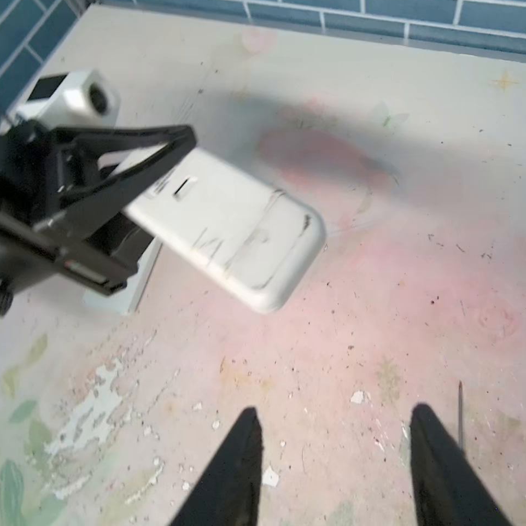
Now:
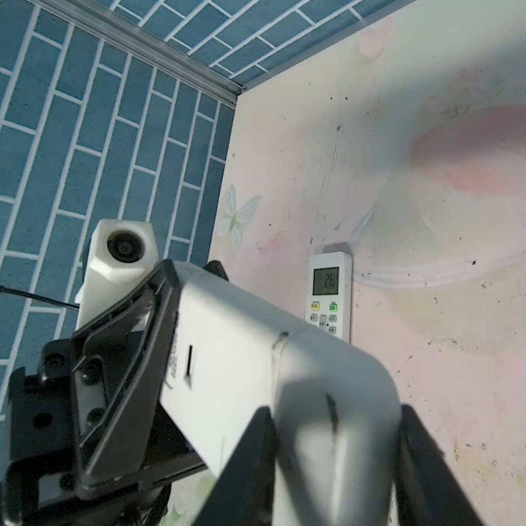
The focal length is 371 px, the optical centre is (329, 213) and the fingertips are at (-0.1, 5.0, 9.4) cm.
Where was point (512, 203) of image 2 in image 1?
[317, 200]
